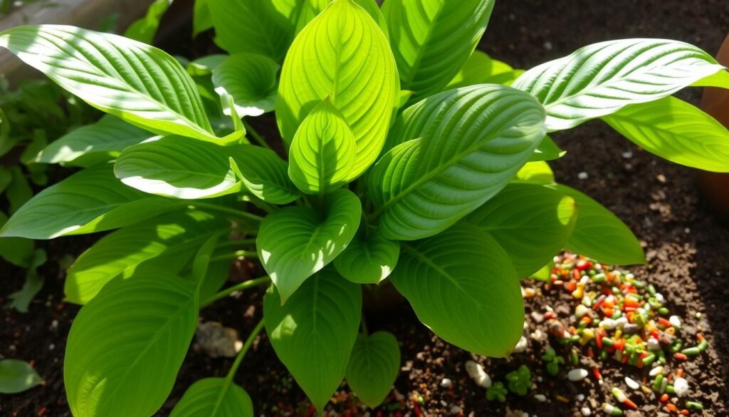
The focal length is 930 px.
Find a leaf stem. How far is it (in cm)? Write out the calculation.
Pixel: (228, 211)
Edge pixels: (189, 204), (263, 219)
Apparent size = sqrt((263 - 189)^2 + (219 - 204)^2) = 76 px
Real size ≈ 8.0 cm
Distance from the camera = focal length * real size / apparent size = 930 * 8.0 / 76 = 97.9 cm
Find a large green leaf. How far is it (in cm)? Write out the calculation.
Pixel: (453, 157)
Edge pixels: (380, 220), (530, 96)
Apparent size = sqrt((530 - 380)^2 + (220 - 96)^2) = 195 px
Real size ≈ 17.6 cm
Distance from the camera = focal length * real size / apparent size = 930 * 17.6 / 195 = 83.9 cm
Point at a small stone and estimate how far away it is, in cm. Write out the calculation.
Pixel: (217, 339)
Edge pixels: (196, 330), (239, 350)
Apparent size = sqrt((239 - 196)^2 + (350 - 330)^2) = 47 px
Real size ≈ 5.6 cm
Distance from the camera = focal length * real size / apparent size = 930 * 5.6 / 47 = 110.8 cm
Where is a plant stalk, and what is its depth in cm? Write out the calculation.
Pixel: (235, 289)
Edge pixels: (200, 304), (270, 276)
Apparent size = sqrt((270 - 200)^2 + (304 - 276)^2) = 75 px
Real size ≈ 8.2 cm
Distance from the camera = focal length * real size / apparent size = 930 * 8.2 / 75 = 101.7 cm
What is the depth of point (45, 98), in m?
1.177
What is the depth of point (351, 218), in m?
0.856
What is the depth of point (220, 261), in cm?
102.2
